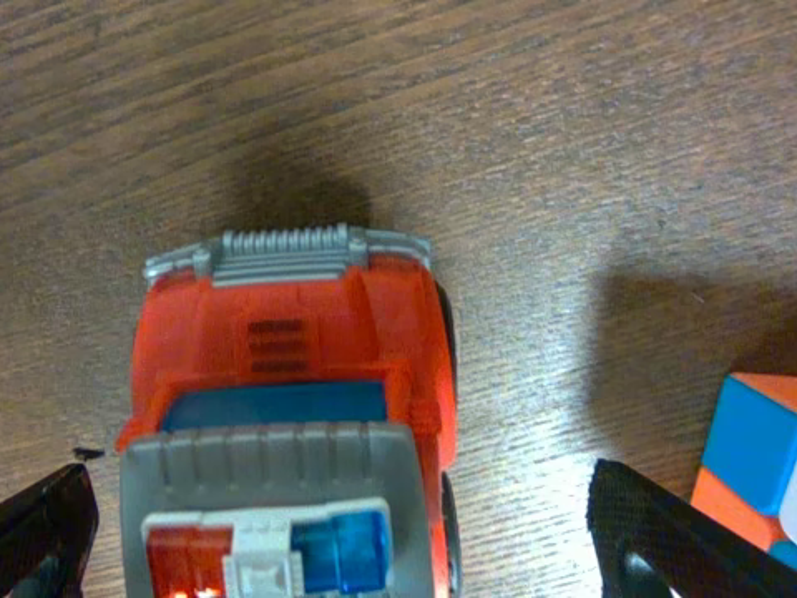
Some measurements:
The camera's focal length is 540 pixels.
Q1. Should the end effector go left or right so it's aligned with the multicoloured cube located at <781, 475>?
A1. Should be right.

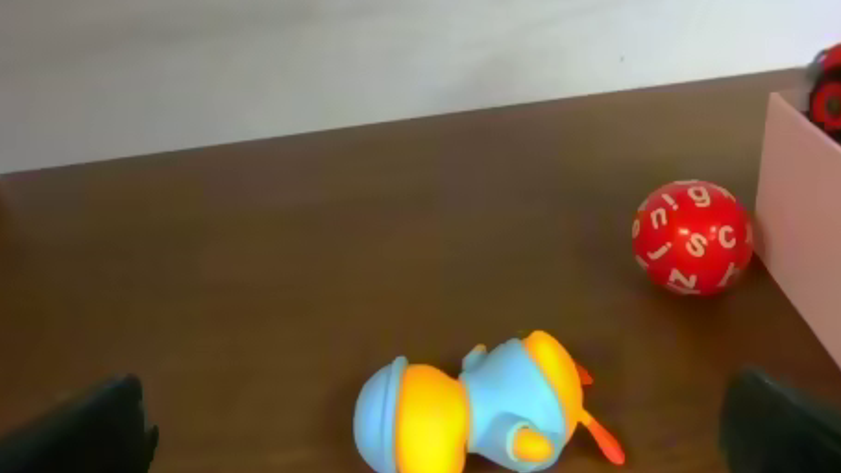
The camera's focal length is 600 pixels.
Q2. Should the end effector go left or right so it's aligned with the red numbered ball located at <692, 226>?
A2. Should be right.

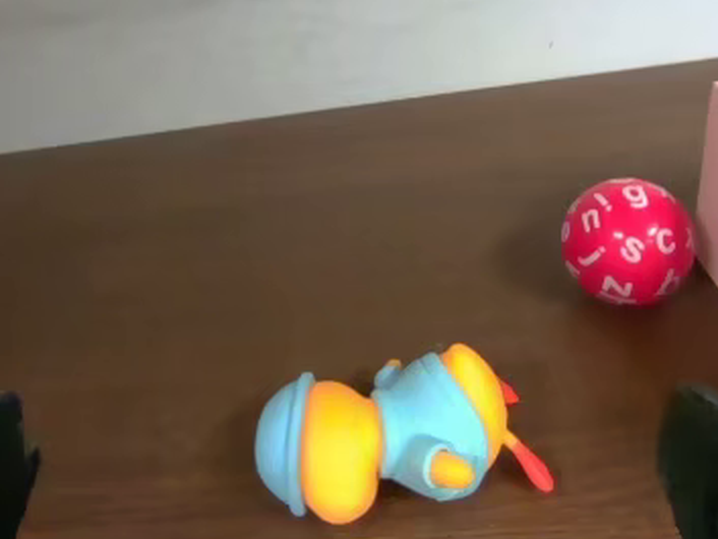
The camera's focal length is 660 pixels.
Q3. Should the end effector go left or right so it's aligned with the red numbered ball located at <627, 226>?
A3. Should be right.

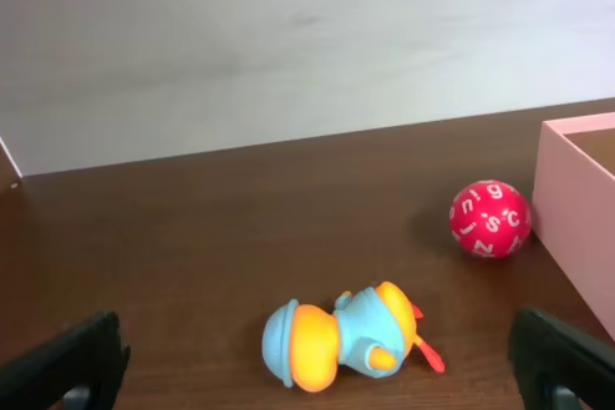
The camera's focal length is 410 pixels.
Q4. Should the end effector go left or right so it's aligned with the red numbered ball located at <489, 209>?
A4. Should be right.

